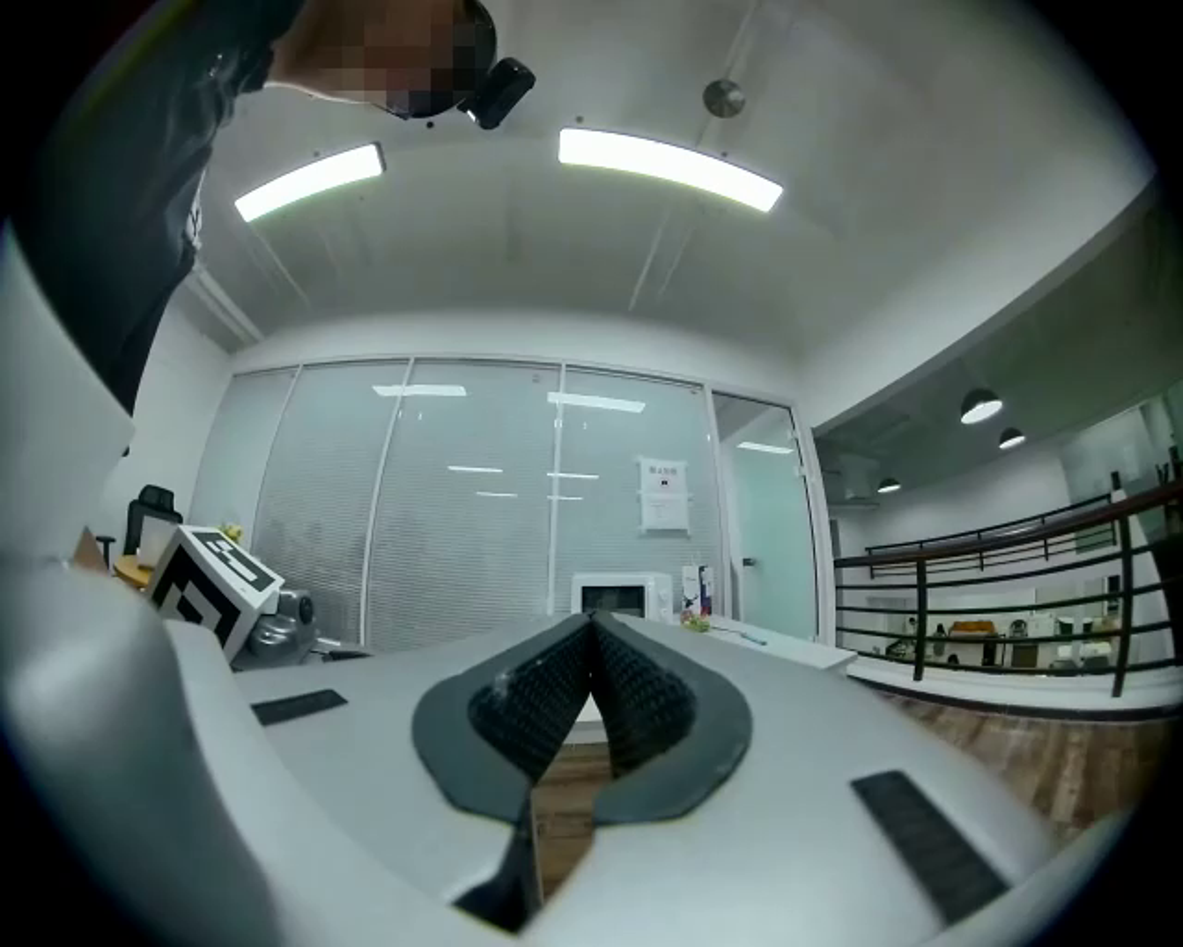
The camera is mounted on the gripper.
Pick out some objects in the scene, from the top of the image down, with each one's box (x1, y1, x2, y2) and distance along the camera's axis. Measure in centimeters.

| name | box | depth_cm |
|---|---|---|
| white paper sign | [640, 457, 689, 531] | 172.6 |
| white box | [680, 566, 701, 616] | 142.0 |

